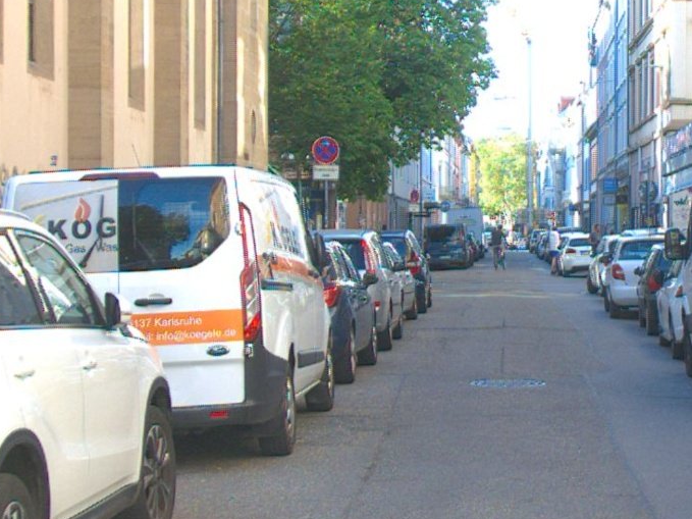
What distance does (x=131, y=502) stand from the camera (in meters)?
7.98

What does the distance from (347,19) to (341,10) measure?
1.08 feet

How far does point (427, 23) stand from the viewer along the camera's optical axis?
54589 mm

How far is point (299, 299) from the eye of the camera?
39.7 feet

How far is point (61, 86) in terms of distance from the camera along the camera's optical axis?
80.6ft

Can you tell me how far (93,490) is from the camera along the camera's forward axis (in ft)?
23.2

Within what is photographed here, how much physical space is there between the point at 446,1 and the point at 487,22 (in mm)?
1840

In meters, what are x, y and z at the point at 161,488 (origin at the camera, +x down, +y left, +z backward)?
(1.10, 0.92, -8.51)

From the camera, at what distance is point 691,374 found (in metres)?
18.2

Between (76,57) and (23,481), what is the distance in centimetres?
1954

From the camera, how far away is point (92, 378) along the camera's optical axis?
282 inches

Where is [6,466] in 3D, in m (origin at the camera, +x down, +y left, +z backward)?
(0.67, 1.14, -5.78)

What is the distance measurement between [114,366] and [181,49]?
23936 mm

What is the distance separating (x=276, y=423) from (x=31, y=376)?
206 inches

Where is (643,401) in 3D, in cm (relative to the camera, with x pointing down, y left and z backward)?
(126, -275, -1507)

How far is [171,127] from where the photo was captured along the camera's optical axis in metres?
31.0

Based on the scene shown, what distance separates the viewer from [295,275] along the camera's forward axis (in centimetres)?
1196
